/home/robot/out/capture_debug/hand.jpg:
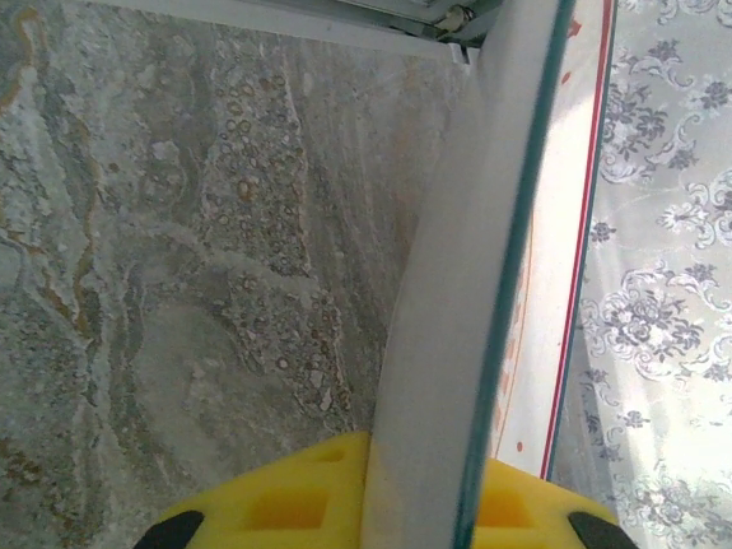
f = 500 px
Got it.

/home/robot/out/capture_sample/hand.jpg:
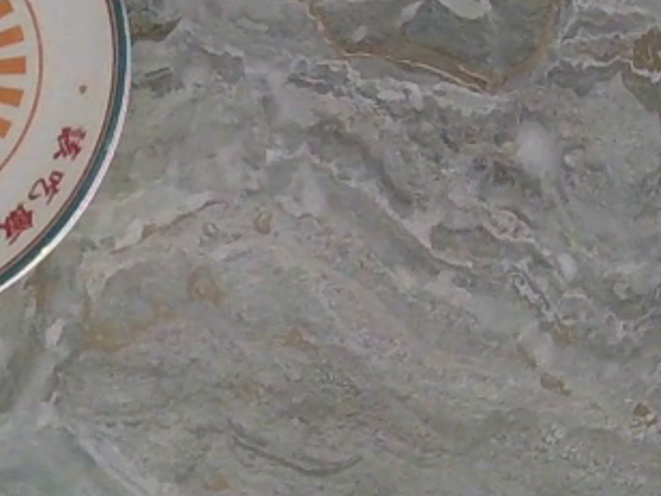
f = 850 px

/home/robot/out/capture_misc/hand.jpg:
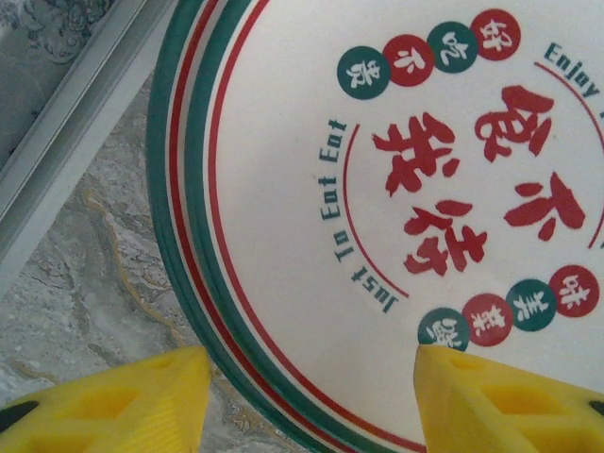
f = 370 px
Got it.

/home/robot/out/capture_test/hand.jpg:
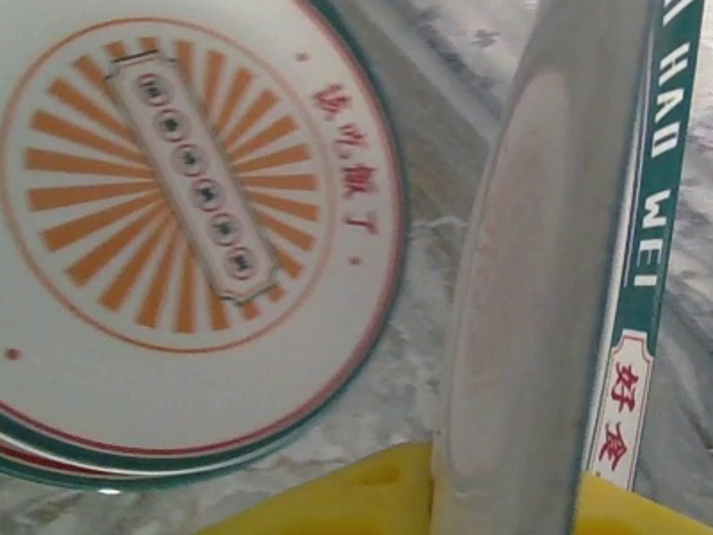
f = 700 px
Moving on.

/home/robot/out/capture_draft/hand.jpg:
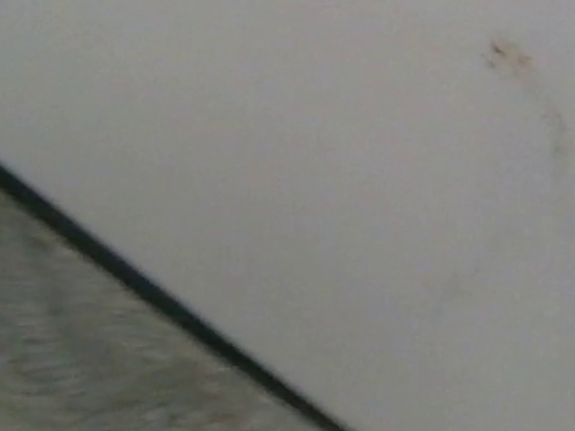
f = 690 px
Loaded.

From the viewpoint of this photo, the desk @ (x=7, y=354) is 115 mm away.
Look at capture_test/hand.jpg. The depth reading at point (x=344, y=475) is 83 mm.
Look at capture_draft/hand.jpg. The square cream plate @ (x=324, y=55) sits 140 mm from the camera.
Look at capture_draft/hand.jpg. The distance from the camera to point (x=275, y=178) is 135 mm.
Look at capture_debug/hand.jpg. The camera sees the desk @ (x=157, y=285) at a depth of 109 mm.
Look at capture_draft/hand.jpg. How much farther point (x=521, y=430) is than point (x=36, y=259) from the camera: 45 mm.
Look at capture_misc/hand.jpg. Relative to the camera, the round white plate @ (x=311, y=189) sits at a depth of 110 mm.
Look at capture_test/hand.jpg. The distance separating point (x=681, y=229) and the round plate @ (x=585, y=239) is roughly 421 mm.
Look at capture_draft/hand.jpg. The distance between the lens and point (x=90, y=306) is 121 mm.
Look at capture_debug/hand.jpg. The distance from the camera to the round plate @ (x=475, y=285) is 56 mm.
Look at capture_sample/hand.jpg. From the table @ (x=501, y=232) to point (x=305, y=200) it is 77 mm.
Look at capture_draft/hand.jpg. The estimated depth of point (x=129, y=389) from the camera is 124 mm.
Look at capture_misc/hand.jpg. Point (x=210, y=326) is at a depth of 100 mm.
